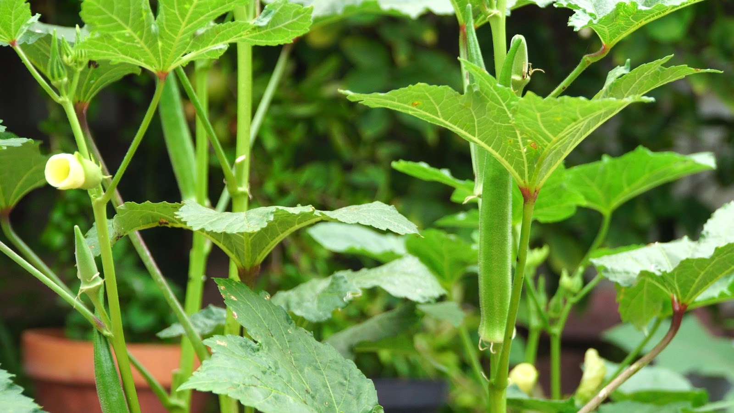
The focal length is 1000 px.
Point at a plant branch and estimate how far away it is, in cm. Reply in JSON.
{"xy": [209, 131], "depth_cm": 84.1}
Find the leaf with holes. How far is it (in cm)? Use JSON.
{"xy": [353, 283], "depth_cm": 95.1}
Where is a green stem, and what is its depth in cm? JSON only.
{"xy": [147, 255], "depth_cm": 85.1}
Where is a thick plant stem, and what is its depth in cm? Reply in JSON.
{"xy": [197, 237], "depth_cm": 99.0}
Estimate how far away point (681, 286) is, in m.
0.891
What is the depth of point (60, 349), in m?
1.432
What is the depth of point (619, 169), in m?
1.094
